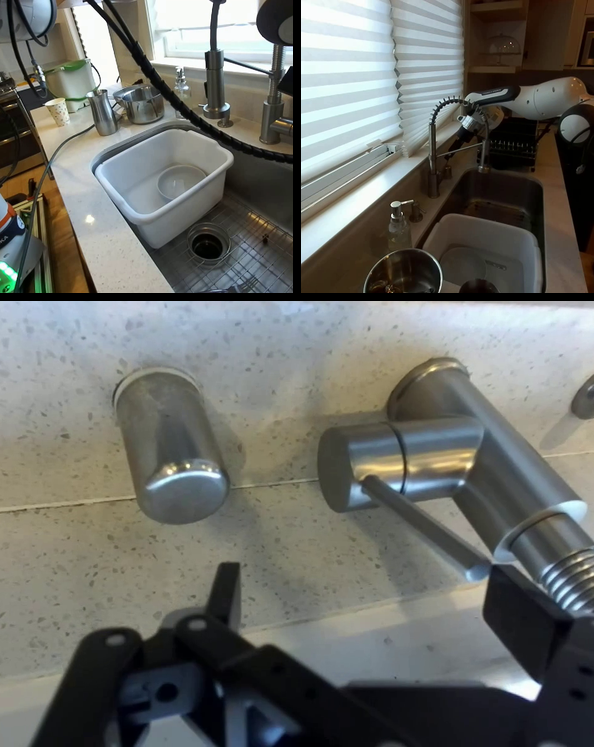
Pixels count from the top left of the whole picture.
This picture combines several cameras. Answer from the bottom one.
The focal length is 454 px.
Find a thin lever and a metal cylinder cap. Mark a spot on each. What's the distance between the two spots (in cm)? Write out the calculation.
Thin lever: pixel (423, 527), depth ≈ 18.5 cm
Metal cylinder cap: pixel (172, 446), depth ≈ 19.7 cm
Gap in the image plane ≈ 11.0 cm
Depth gap = 19.7 − 18.5 = 1.2 cm
Distance = √(gap in the image plane² + depth gap²) = √(11.0² + 1.2²) = 11.1 cm
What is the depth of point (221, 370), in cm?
23.4
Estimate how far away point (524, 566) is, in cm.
21.9
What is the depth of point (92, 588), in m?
0.241
